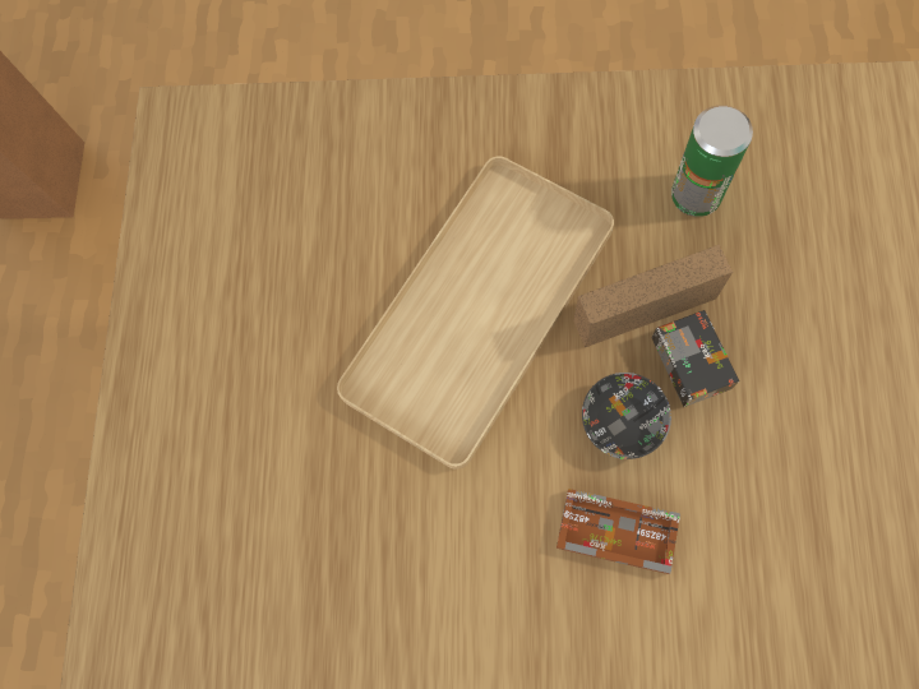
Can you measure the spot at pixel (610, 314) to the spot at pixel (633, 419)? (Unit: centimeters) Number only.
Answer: 11
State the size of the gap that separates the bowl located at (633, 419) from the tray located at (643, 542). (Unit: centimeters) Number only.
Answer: 4
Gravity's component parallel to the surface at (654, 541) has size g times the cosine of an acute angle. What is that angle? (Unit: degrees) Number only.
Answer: 90
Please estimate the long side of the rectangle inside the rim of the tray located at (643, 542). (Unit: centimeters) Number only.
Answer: 9
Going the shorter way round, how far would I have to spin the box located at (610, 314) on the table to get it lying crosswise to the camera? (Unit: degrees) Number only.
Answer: 20
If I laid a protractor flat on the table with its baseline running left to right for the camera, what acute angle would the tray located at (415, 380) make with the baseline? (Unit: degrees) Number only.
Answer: 58
